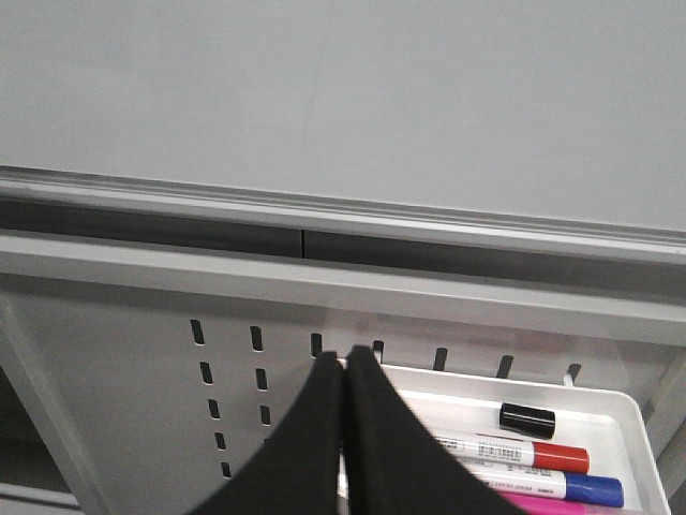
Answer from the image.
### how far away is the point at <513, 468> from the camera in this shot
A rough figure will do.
315 mm

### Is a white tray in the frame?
yes

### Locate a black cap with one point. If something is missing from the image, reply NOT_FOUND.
<526, 420>

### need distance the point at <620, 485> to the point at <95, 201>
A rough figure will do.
337 mm

